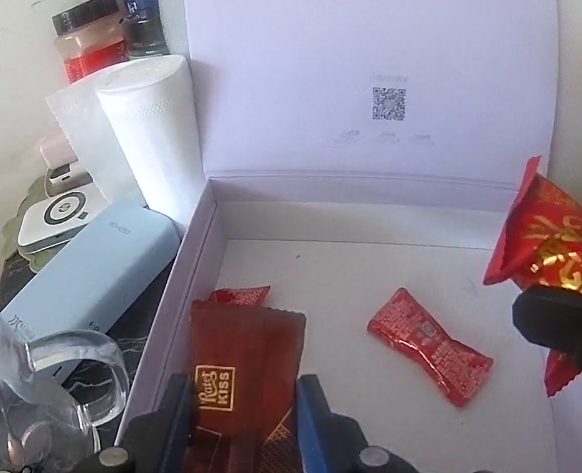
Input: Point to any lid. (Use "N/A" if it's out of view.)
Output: (370, 36)
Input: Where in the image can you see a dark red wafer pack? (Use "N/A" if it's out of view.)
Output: (248, 378)
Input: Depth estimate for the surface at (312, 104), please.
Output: 207 millimetres
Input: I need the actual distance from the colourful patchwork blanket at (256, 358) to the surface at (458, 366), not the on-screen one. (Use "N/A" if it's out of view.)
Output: N/A
